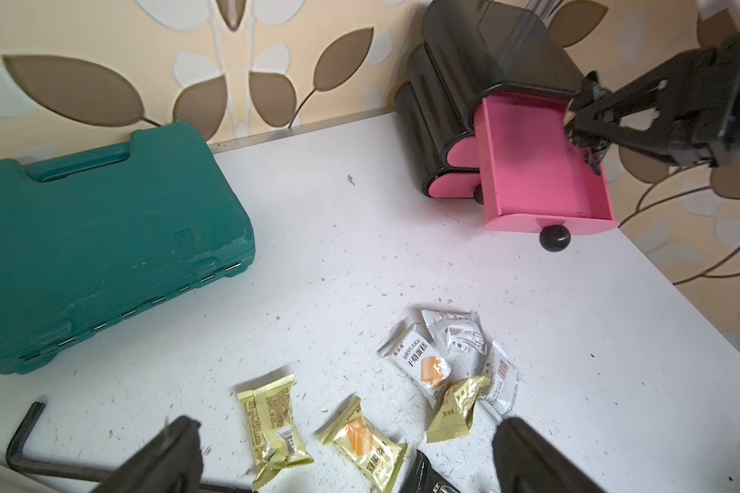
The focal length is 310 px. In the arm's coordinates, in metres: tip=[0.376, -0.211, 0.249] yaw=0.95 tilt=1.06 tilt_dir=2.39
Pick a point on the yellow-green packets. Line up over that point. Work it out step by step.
Yellow-green packets: pixel (276, 430)
Spot straight below the gripper: (294, 458)
Gap right in the image ≈ -0.018 m
Gap up in the image ≈ 0.019 m
Image right, in the arm's axes = (cos(yaw), sin(yaw)) = (cos(0.95), sin(0.95)) = (0.582, 0.813)
Image up, in the arm's axes = (-sin(yaw), cos(yaw)) = (-0.813, 0.582)
Move = gap right × image right + gap up × image up = -0.018 × (0.582, 0.813) + 0.019 × (-0.813, 0.582) = (-0.026, -0.004) m
Goal = tip + move = (0.376, -0.211) + (-0.026, -0.004) = (0.350, -0.215) m
Distance to move = √((-0.026)² + (-0.004)²) = 0.026 m
Lined up to begin with (within 0.02 m)? 0.026 ≥ 0.02, so no
